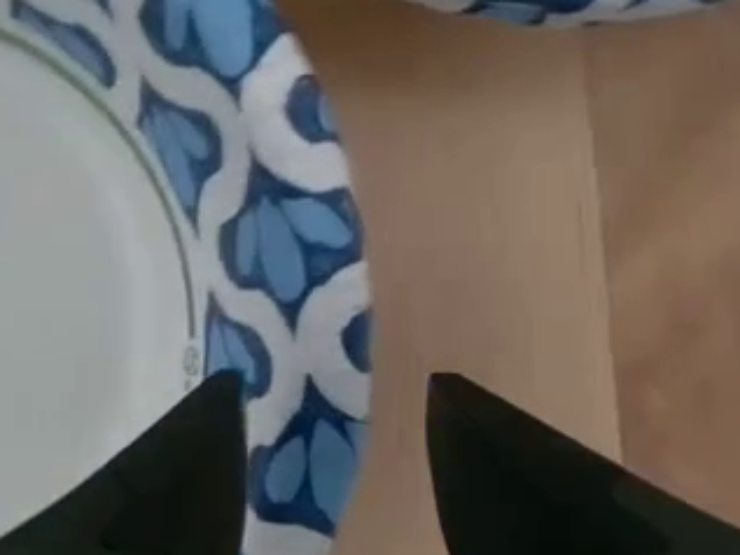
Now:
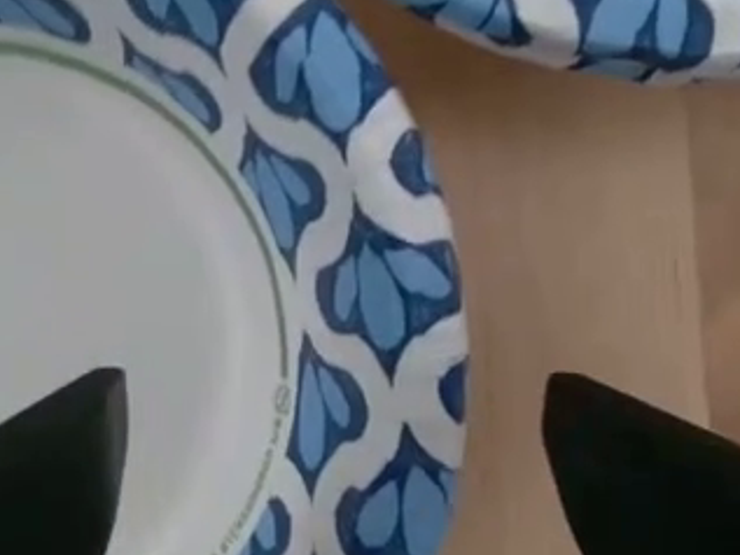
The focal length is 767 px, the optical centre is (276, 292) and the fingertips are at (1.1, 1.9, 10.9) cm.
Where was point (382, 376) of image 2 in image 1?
[285, 329]
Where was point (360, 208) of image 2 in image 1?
[257, 158]
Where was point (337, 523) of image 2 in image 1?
[247, 481]
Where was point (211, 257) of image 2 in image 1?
[112, 220]
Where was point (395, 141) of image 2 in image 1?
[290, 86]
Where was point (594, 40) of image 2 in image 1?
out of view
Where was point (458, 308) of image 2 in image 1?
[360, 257]
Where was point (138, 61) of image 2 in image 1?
[26, 13]
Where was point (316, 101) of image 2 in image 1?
[207, 46]
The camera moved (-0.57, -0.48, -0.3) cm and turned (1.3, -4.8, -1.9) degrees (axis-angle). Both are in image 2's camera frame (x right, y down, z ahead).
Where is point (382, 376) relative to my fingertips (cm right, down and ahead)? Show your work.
Match in image 1: (285, 329)
Lens distortion: small
With the camera's turn undone = (285, 329) rotated by (-1.3, 4.8, 1.9) degrees = (348, 348)
Parallax in x = 348 - 382 = -34 px
Pixels from centre = 348 - 276 = 72 px
Depth = (focal length * move right - pixels from centre * move ahead) / parallax = (767 * (-0.57) - 72 * (-0.3)) / (-34) = (-437.19 - (-21.6)) / (-34) = -415.59 / (-34) = 12.2 cm
Right of the camera = (x - centre x) * depth / focal length = (382 - 276) * 12.2 / 767 = 1.7 cm
Down from the camera = (y - centre y) * depth / focal length = (376 - 292) * 12.2 / 767 = 1.3 cm
From the fingertips = (right, down, depth) - fingertips = (1.7, 1.3, 12.2) - (1.1, 1.9, 10.9) = (0.6, -0.6, 1.3) cm
Would closing now pinch that exact spot? maybe
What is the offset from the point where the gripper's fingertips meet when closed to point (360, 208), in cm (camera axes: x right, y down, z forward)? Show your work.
Match in image 1: (257, 158)
Lens distortion: small
With the camera's turn undone = (257, 158) rotated by (-1.3, 4.8, 1.9) degrees = (325, 176)
Parallax in x = 325 - 360 = -35 px
Pixels from centre = 325 - 276 = 49 px
Depth = (focal length * move right - pixels from centre * move ahead) / parallax = (767 * (-0.57) - 49 * (-0.3)) / (-35) = (-437.19 - (-14.7)) / (-35) = -422.49 / (-35) = 12.1 cm
Right of the camera = (x - centre x) * depth / focal length = (360 - 276) * 12.1 / 767 = 1.3 cm
Down from the camera = (y - centre y) * depth / focal length = (208 - 292) * 12.1 / 767 = -1.3 cm
From the fingertips = (right, down, depth) - fingertips = (1.3, -1.3, 12.1) - (1.1, 1.9, 10.9) = (0.2, -3.2, 1.2) cm
Would closing now pinch that exact spot? no
